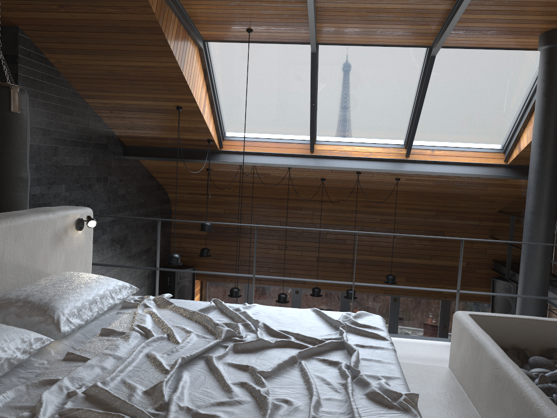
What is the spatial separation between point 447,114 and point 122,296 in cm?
495

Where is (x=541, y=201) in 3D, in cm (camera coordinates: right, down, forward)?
(264, -6, 485)

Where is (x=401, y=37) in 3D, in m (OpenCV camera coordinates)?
(1.31, -1.82, 5.14)

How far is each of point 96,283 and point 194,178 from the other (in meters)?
5.59

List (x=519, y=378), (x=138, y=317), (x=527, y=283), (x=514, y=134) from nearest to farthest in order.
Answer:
(x=519, y=378) → (x=138, y=317) → (x=527, y=283) → (x=514, y=134)

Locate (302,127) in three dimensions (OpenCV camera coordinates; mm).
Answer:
(328, -1112, 6677)

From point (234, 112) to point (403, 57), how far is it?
2327 mm

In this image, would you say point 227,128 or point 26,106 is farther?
point 227,128

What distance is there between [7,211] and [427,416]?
3.14 metres

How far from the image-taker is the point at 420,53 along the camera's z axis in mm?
5528

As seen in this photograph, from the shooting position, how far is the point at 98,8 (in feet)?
13.6

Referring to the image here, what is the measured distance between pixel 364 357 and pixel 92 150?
194 inches

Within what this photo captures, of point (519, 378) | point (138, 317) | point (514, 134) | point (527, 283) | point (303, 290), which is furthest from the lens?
point (303, 290)

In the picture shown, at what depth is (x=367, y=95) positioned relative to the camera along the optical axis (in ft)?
20.0

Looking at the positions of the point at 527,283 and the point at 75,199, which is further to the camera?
the point at 75,199

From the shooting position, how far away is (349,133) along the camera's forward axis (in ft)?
21.9

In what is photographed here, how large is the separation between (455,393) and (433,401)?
0.20 m

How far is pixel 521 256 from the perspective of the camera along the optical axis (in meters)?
5.03

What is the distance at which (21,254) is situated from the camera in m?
2.58

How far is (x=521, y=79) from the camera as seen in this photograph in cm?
566

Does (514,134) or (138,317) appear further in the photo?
(514,134)

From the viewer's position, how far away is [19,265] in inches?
101

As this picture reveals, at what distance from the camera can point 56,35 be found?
457 cm
